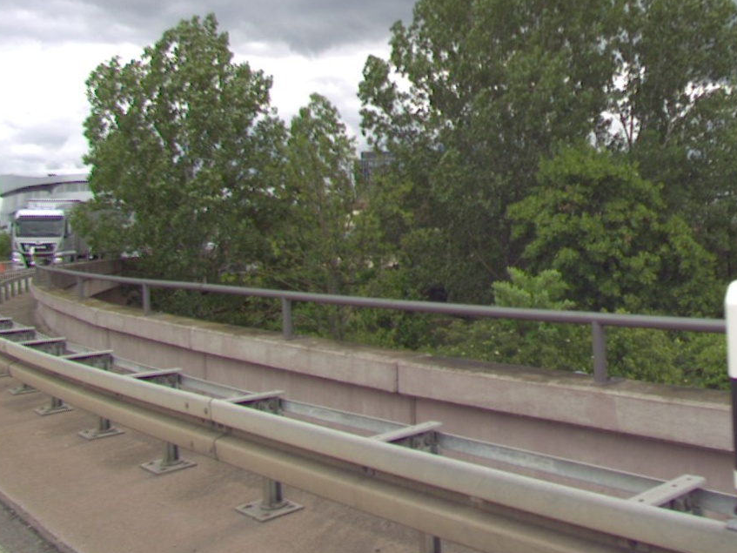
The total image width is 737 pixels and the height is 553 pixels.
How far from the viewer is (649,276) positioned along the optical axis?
3134cm

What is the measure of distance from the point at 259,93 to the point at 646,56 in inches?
792

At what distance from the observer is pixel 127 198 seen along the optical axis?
3889cm

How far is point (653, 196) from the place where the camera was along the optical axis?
33.8 m

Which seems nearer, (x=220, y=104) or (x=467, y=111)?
(x=220, y=104)

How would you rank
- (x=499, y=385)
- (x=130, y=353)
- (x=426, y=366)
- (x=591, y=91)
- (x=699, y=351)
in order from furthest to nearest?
(x=591, y=91), (x=699, y=351), (x=426, y=366), (x=499, y=385), (x=130, y=353)

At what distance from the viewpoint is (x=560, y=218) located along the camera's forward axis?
32.8 m

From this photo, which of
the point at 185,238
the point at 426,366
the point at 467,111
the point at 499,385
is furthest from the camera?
the point at 467,111

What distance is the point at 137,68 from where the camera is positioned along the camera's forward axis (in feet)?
143

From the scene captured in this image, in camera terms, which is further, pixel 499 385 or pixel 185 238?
pixel 185 238

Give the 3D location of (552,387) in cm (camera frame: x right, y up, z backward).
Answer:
(596, -348, -2763)

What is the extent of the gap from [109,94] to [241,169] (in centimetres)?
659

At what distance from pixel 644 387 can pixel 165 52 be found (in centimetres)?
2724

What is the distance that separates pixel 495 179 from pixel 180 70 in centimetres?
1468

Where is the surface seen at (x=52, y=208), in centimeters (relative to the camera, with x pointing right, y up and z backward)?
(-1633, 356, -4964)

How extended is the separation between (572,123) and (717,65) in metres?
11.0

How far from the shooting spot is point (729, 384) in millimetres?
29367

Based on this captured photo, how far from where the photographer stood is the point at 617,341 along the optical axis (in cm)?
2855

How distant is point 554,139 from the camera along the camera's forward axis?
135 ft

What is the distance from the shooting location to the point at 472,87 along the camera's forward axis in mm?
43504

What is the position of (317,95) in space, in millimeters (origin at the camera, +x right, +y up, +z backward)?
(-2722, 9821, -49341)

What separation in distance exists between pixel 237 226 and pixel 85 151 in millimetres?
8817
